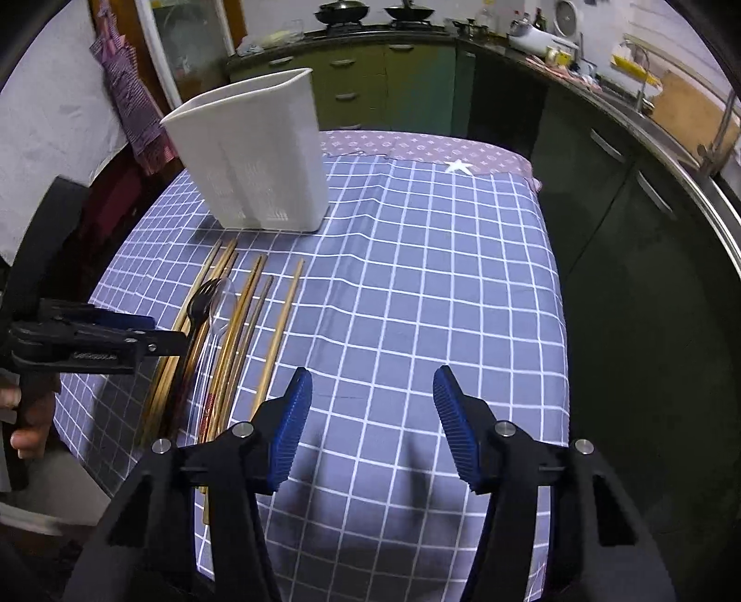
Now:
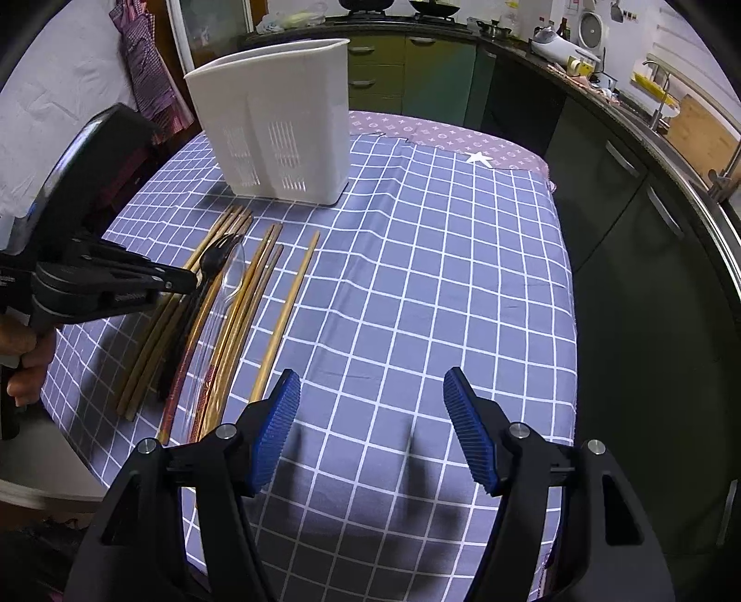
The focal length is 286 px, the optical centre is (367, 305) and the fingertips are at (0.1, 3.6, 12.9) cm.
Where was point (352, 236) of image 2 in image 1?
[334, 262]
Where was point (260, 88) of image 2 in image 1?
[233, 128]
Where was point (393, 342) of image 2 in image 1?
[378, 362]
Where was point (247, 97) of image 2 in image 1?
[221, 138]
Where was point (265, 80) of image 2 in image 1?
[236, 120]
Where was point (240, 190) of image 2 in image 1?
[228, 223]
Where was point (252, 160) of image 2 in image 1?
[235, 195]
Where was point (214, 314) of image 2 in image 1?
[209, 345]
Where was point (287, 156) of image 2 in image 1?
[266, 190]
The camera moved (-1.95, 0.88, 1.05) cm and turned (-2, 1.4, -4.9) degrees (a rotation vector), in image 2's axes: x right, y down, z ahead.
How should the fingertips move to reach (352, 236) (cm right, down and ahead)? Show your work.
In image 1: (334, 262)
Lens distortion: small
Without the rotation = (334, 262) rotated by (2, -1.4, 4.9) degrees = (331, 249)
Parallax in x = 331 - 352 = -21 px
Pixels from centre = 331 - 367 = -36 px
Depth = (focal length × move right - pixels from centre × move ahead) / parallax = (286 × (-1.95) - (-36) × 1.05) / (-21) = (-557.7 - (-37.8)) / (-21) = -519.9 / (-21) = 24.8 cm
Right of the camera ≈ -1.4 cm
Down from the camera ≈ -6.1 cm
Offset = (right, down, depth) - fingertips = (-1.4, -6.1, 24.8) - (0.1, 3.6, 12.9) = (-1.5, -9.7, 11.9) cm
Between the fingers? no
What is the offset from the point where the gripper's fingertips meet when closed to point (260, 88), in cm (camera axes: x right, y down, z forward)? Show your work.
In image 1: (233, 128)
Lens distortion: too large to triangulate
Estimated depth ≈ 16.4 cm
Right of the camera ≈ -8.4 cm
Down from the camera ≈ -17.0 cm
Offset = (right, down, depth) - fingertips = (-8.4, -17.0, 16.4) - (0.1, 3.6, 12.9) = (-8.5, -20.6, 3.5) cm
Between the fingers? no
